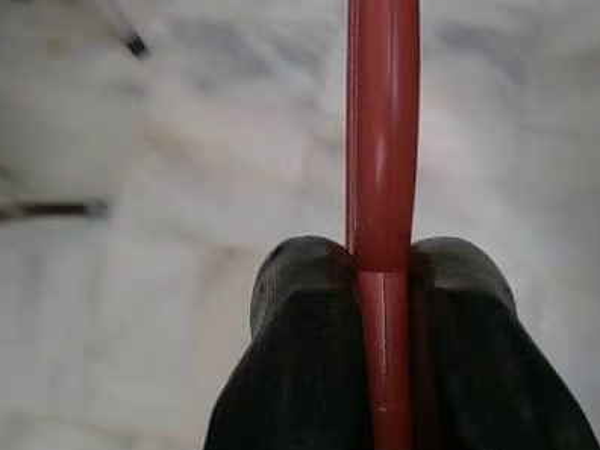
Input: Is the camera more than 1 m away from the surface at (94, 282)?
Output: nope
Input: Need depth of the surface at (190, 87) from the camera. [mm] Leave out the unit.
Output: 862
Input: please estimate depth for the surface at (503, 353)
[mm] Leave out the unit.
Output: 63
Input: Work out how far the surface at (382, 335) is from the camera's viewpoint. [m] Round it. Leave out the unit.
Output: 0.08
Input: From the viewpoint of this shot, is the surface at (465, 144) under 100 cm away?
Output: yep
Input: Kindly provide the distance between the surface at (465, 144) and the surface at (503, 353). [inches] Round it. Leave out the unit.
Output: 29
